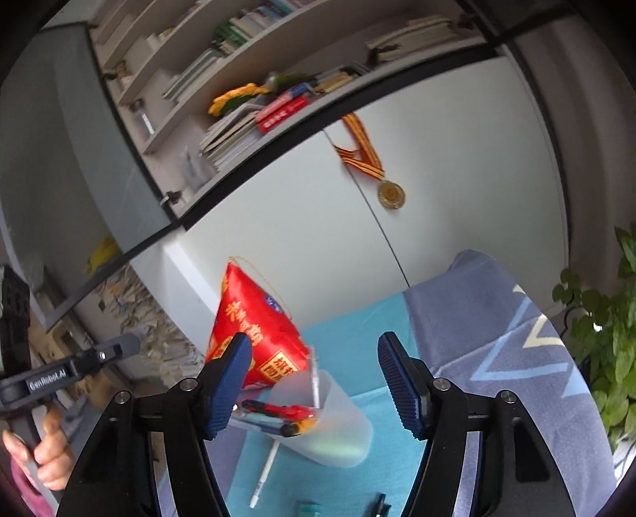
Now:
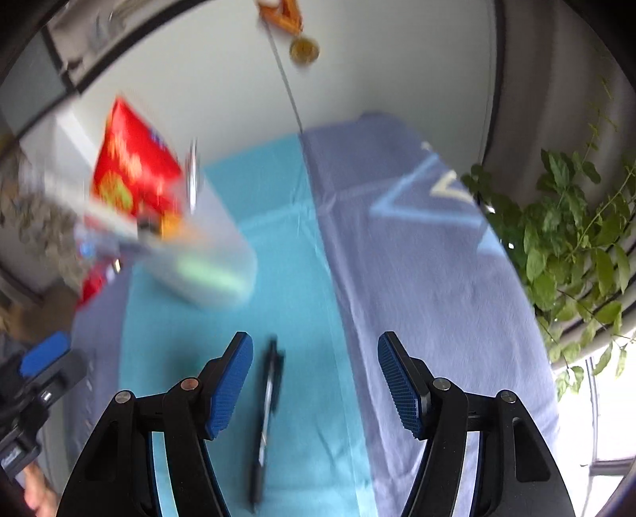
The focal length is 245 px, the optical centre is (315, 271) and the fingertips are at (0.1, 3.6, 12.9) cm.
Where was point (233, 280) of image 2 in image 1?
[351, 450]
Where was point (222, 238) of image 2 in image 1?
[345, 422]
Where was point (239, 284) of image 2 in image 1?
[355, 451]
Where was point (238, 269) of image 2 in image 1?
[356, 440]
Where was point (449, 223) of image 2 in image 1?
[539, 376]
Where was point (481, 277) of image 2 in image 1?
[562, 421]
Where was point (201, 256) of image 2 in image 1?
[326, 437]
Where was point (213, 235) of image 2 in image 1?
[339, 421]
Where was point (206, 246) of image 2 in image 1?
[330, 429]
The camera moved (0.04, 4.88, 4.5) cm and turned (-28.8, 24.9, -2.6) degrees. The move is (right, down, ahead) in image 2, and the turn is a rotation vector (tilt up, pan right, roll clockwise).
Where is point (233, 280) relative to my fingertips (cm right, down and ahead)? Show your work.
In image 1: (351, 450)
Lens distortion: too large to triangulate
Depth by eye ≈ 18.8 cm
Right of the camera ≈ -6.5 cm
Down from the camera ≈ 0.7 cm
From the fingertips = (right, down, depth) - fingertips = (-6.5, 0.7, 18.8) - (0.1, 3.6, 12.9) = (-6.6, -2.9, 5.9) cm
Between the fingers? no
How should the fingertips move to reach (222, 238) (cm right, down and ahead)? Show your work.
In image 1: (345, 422)
Lens distortion: too large to triangulate
Depth by eye ≈ 17.0 cm
Right of the camera ≈ -6.9 cm
Down from the camera ≈ -2.4 cm
From the fingertips = (right, down, depth) - fingertips = (-6.9, -2.4, 17.0) - (0.1, 3.6, 12.9) = (-7.0, -6.0, 4.1) cm
Between the fingers? no
